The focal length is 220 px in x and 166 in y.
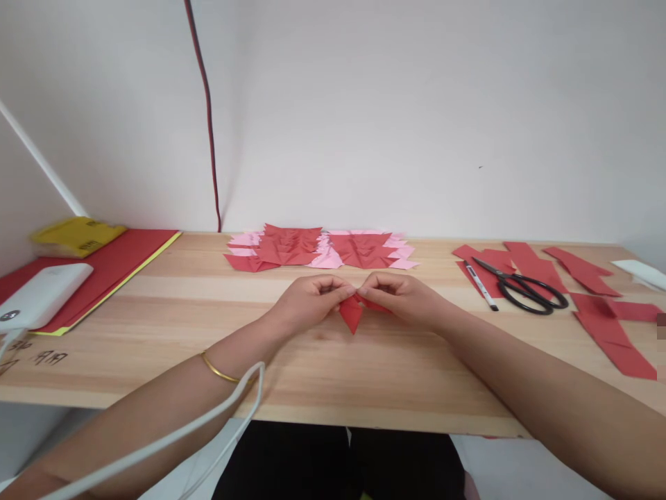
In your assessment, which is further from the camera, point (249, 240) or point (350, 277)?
point (249, 240)

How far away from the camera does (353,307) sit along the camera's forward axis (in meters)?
0.287

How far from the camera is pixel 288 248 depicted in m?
0.421

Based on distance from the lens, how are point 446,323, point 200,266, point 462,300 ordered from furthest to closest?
1. point 200,266
2. point 462,300
3. point 446,323

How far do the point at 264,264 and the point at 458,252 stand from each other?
1.269 feet

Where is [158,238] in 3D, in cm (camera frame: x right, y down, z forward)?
(-39.5, -3.4, 48.2)

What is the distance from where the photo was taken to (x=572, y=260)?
44.5 cm

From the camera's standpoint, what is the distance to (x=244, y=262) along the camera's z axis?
0.408m

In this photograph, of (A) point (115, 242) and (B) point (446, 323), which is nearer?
(B) point (446, 323)

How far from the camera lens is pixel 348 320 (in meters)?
0.280

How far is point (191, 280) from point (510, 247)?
2.074 feet

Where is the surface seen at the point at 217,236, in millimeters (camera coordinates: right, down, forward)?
(-265, -41, 494)

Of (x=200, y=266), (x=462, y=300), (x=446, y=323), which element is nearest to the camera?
(x=446, y=323)

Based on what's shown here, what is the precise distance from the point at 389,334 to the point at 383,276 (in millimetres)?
113

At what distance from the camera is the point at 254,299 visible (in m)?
0.340

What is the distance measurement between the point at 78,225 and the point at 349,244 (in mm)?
574

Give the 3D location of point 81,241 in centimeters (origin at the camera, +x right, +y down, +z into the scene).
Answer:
(-51.9, -2.2, 43.0)

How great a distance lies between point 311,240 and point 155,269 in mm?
305

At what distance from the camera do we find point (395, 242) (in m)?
0.480

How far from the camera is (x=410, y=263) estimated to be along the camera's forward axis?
1.386 ft

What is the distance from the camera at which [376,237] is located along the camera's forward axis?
45.5 cm

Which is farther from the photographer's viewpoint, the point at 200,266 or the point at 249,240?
the point at 249,240

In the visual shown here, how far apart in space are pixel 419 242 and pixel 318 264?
22.7 centimetres
